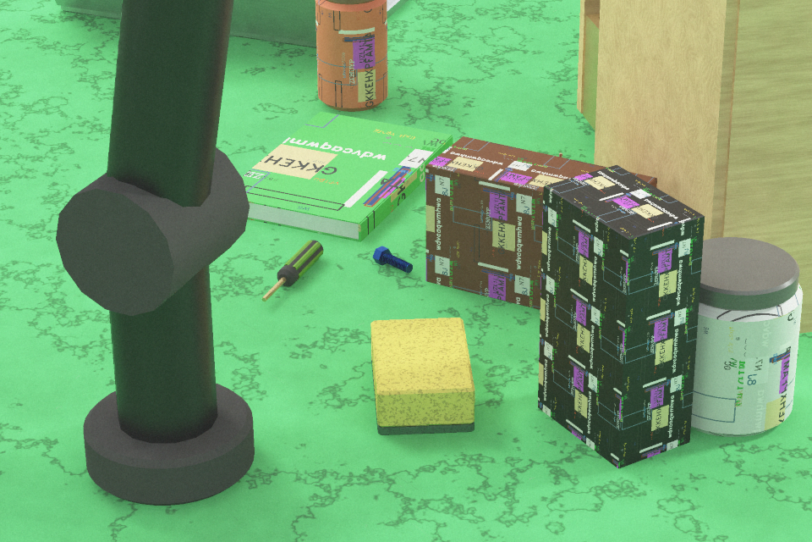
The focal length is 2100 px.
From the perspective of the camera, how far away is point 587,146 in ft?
6.08

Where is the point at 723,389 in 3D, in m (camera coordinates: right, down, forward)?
(0.213, 0.080, 1.407)

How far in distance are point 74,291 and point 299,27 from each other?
1.701 feet

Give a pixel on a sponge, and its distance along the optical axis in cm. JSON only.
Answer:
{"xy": [422, 376], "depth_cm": 143.6}

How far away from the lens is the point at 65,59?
2.04 metres

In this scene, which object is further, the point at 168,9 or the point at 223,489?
the point at 223,489

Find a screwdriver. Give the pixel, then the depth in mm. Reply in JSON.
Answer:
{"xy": [297, 266], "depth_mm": 1624}

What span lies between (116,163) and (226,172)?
80 mm

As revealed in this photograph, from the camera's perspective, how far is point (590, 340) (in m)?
1.38

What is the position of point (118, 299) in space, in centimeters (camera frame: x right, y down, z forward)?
(-17.8, 1.8, 130.2)

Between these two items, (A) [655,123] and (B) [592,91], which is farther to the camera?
(B) [592,91]

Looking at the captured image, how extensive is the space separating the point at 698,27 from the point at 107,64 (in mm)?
740

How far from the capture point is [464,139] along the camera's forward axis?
1.62 metres

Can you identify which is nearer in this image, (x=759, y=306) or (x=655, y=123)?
(x=759, y=306)

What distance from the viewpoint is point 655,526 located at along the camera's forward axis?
4.386ft

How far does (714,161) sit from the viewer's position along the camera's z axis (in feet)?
4.85

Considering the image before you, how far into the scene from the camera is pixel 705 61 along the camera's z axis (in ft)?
4.84

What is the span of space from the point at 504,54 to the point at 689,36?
0.56 m

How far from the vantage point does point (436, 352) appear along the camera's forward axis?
1.47m
